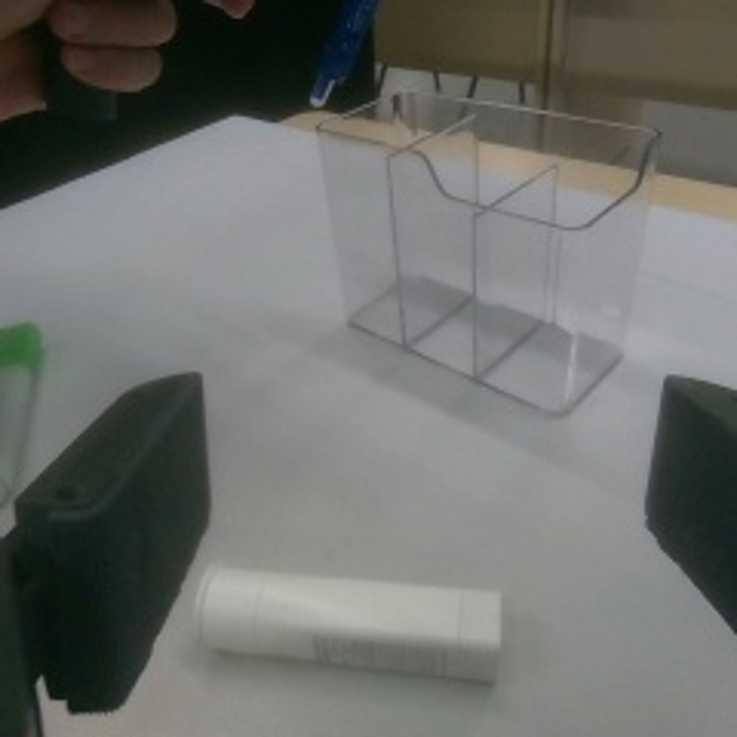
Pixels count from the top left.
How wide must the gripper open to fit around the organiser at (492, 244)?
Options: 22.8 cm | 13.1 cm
13.1 cm
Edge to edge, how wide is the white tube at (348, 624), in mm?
23 mm
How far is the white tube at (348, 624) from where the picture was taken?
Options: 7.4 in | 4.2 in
7.4 in
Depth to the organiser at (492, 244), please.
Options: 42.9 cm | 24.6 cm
24.6 cm
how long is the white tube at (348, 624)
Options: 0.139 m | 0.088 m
0.088 m
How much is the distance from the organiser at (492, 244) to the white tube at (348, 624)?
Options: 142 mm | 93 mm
142 mm
